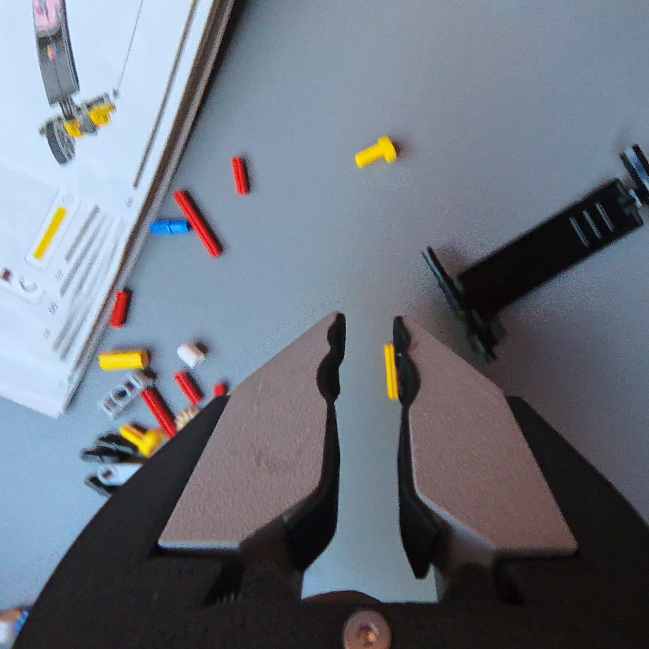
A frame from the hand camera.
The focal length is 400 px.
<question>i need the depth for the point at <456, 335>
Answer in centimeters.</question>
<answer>17.6 cm.</answer>
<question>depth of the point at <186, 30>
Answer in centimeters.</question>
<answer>Around 17.0 cm.</answer>
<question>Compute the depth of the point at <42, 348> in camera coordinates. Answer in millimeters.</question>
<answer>About 178 mm from the camera.</answer>
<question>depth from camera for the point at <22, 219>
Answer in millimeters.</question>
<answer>Close to 184 mm.</answer>
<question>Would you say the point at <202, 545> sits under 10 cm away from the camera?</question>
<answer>Yes.</answer>
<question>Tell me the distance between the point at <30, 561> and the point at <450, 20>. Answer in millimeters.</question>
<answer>Roughly 297 mm.</answer>
